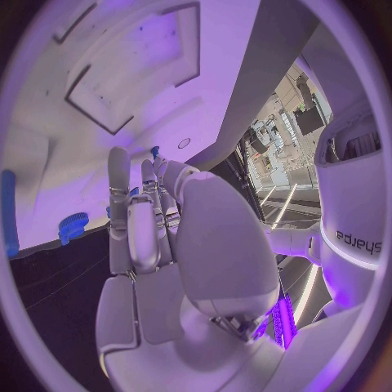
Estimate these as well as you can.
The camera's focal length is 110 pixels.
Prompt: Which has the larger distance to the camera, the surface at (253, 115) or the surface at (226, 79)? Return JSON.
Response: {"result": "surface at (253, 115)"}

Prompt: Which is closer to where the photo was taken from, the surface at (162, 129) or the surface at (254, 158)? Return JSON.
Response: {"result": "surface at (162, 129)"}

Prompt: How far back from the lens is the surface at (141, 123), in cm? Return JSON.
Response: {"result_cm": 8.7}

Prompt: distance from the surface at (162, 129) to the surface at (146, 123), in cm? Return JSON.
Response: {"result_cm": 2.4}

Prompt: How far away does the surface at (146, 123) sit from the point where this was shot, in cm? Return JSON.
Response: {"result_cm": 9.1}

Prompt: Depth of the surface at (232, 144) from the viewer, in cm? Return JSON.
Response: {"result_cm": 43.7}

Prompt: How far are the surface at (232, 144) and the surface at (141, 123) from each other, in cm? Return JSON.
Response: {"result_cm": 43.1}

